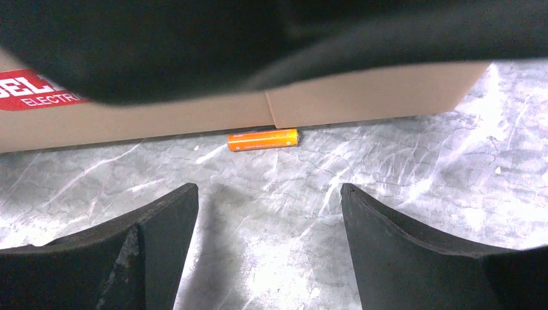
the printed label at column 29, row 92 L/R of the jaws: Left.
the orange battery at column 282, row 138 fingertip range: 3.4 centimetres.
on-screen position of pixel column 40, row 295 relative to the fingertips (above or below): Below.
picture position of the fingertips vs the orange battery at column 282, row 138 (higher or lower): Lower.
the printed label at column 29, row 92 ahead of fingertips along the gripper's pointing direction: 2.6 centimetres.
